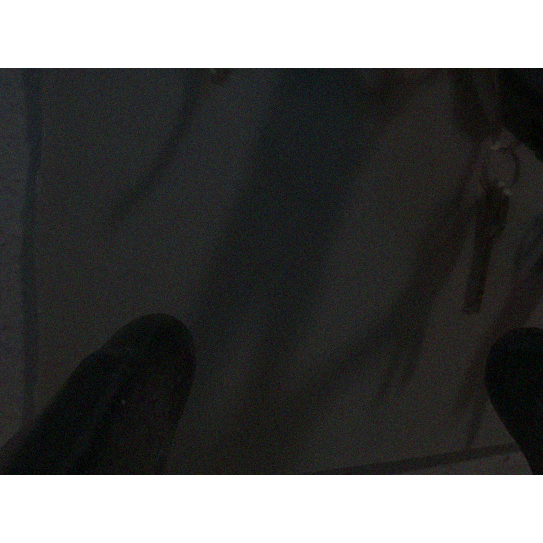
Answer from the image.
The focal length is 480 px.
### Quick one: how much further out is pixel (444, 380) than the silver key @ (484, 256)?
approximately 39mm

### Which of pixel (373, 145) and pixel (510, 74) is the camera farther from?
pixel (373, 145)

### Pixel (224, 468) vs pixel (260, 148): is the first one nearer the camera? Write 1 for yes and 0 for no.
0

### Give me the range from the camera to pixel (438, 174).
approximately 210mm

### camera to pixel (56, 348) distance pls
approximately 181mm

